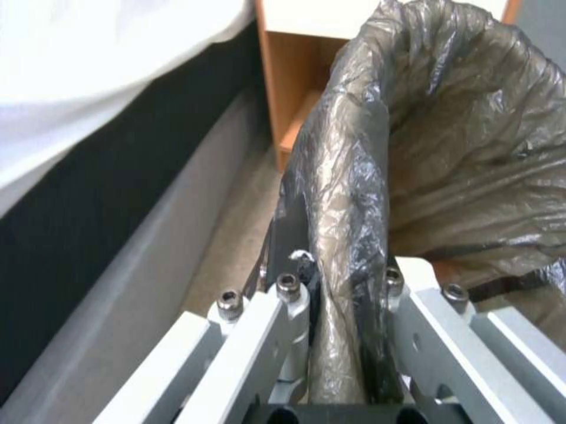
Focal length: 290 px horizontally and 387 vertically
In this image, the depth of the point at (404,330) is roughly 3.6 inches.
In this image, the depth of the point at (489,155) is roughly 7.7 inches.
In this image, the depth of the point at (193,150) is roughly 20.7 inches.
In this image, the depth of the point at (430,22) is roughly 6.0 inches.
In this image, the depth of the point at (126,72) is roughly 12.7 inches.
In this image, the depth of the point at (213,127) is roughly 23.1 inches.
